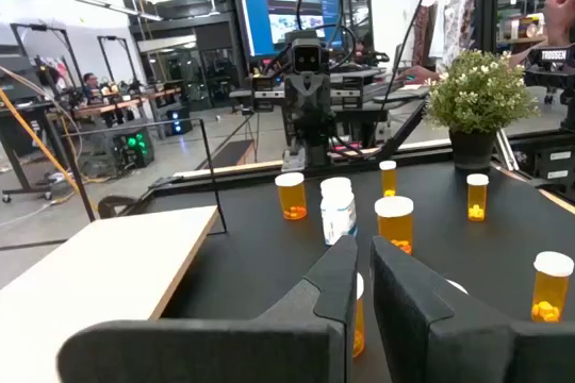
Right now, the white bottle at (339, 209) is thirty-three centimetres from the gripper tips.
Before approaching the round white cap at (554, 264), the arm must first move seventeen centimetres to the right and nine centimetres down.
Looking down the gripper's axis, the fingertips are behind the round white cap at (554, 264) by fifteen centimetres.
